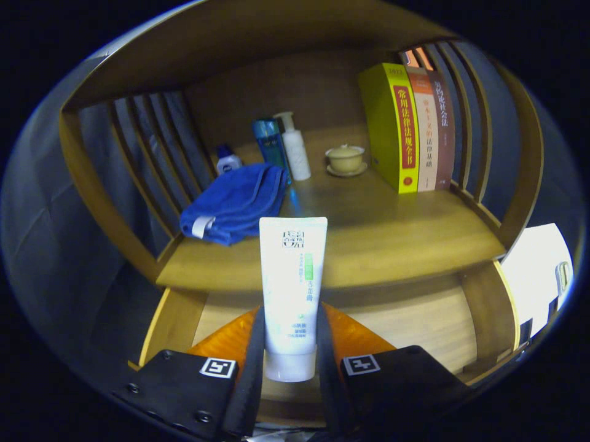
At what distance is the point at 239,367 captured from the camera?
6.1cm

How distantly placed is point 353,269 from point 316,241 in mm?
128

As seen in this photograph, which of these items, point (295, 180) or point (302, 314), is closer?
point (302, 314)

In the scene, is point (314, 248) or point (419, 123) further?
point (419, 123)

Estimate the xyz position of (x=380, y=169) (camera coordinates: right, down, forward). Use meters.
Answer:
(0.181, -0.128, 0.391)

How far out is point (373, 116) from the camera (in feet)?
1.07

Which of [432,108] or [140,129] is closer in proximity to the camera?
[432,108]

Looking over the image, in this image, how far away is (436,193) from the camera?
298mm

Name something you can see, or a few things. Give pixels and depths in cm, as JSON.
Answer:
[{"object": "blue bottle", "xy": [268, 142], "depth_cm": 38.3}, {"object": "saucer", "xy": [346, 172], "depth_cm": 40.0}, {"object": "folded blue towel", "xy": [233, 202], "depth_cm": 30.3}, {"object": "white pump bottle", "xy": [294, 147], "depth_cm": 40.7}, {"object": "blue cap", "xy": [224, 151], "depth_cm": 43.1}]

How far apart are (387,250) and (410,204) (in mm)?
123

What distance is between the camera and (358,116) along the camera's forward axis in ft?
1.23

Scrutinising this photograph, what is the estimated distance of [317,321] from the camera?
0.11 m

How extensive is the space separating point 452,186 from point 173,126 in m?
0.59

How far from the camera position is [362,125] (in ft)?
1.27

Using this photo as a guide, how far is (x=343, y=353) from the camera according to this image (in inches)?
2.76

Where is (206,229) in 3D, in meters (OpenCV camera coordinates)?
(-0.140, 0.015, 0.297)

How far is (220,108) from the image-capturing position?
1.264ft

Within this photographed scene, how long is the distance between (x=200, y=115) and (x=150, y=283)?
44.4 cm
